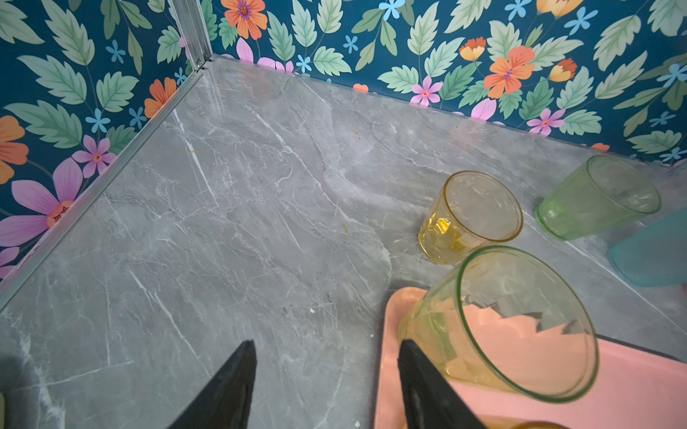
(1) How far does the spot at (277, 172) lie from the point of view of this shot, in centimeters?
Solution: It's roughly 35.9 centimeters from the lens.
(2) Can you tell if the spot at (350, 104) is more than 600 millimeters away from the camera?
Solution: No
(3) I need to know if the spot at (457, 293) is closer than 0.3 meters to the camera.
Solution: Yes
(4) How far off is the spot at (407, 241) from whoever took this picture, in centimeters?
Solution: Looks like 32.6 centimeters.
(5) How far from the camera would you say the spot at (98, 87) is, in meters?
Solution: Somewhere near 0.357 meters.
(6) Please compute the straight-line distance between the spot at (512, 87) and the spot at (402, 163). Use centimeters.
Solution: Best guess: 27.2 centimeters.
